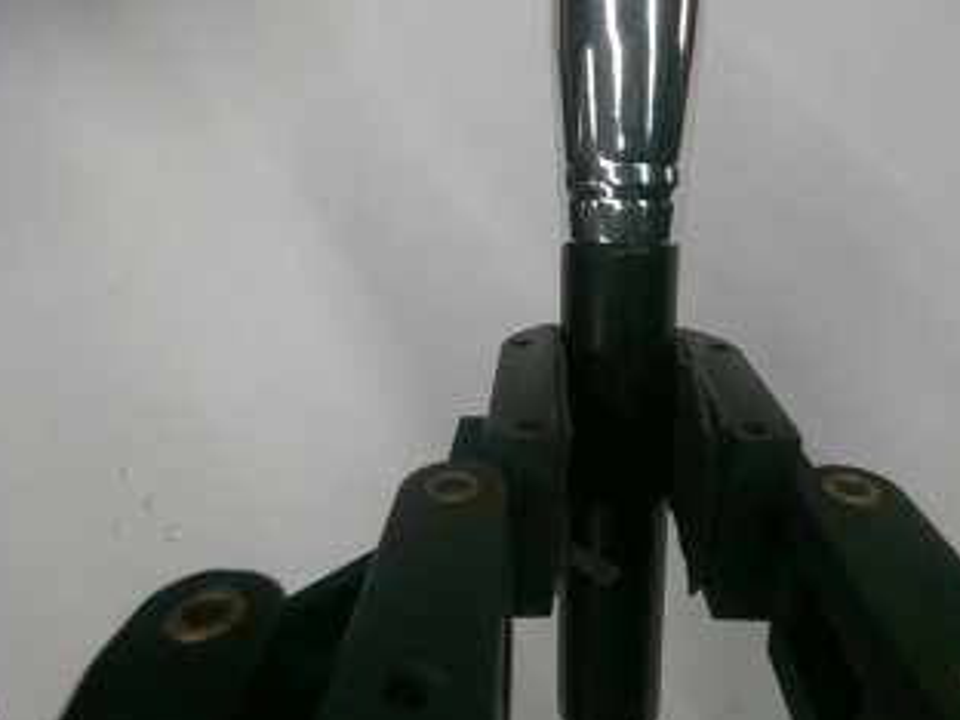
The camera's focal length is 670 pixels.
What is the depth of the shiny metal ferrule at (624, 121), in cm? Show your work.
True size ≈ 1.3 cm
Edges: (564, 121), (681, 121)
Size in the image = 681 - 564 = 117 px
Depth = focal length × true size / size in the image = 670 × 1.3 / 117 = 7.4 cm
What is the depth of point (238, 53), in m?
0.218
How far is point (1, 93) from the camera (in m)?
0.218
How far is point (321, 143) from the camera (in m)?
0.206
